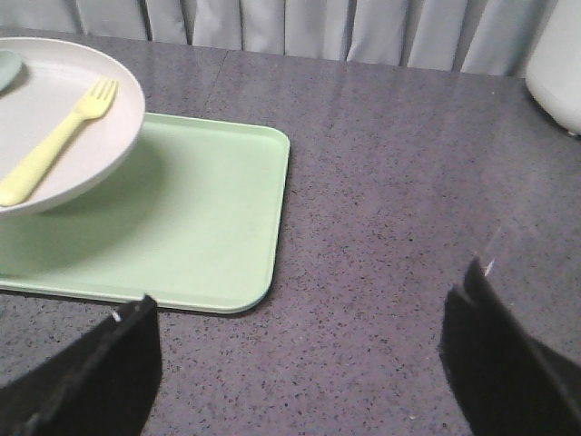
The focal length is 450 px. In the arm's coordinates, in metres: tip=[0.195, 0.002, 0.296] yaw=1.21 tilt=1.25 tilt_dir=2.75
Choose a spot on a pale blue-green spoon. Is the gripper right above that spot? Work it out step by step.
Pale blue-green spoon: at (13, 64)
Going straight down, the gripper lands: below the picture
Gap right in the picture ≈ -0.255 m
Gap up in the picture ≈ 0.343 m
Picture right, in the arm's axes = (cos(yaw), sin(yaw)) = (cos(1.21), sin(1.21)) = (0.353, 0.936)
Picture up, in the arm's axes = (-sin(yaw), cos(yaw)) = (-0.936, 0.353)
Move = gap right · picture right + gap up · picture up = -0.255 · (0.353, 0.936) + 0.343 · (-0.936, 0.353) = (-0.411, -0.118) m
Target = tip + move = (0.195, 0.002) + (-0.411, -0.118) = (-0.216, -0.116) m
Length of the move = √((-0.411)² + (-0.118)²) = 0.428 m
Lined up (within 0.02 m)? 0.428 ≥ 0.02, so no
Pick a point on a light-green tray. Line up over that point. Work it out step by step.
Light-green tray: at (178, 229)
Going straight down, the gripper lands: below the picture
Gap right in the picture ≈ -0.093 m
Gap up in the picture ≈ 0.229 m
Picture right, in the arm's axes = (cos(yaw), sin(yaw)) = (cos(1.21), sin(1.21)) = (0.353, 0.936)
Picture up, in the arm's axes = (-sin(yaw), cos(yaw)) = (-0.936, 0.353)
Move = gap right · picture right + gap up · picture up = -0.093 · (0.353, 0.936) + 0.229 · (-0.936, 0.353) = (-0.247, -0.006) m
Target = tip + move = (0.195, 0.002) + (-0.247, -0.006) = (-0.052, -0.004) m
Length of the move = √((-0.247)² + (-0.006)²) = 0.247 m
Lined up to begin with (within 0.02 m)? 0.247 ≥ 0.02, so no
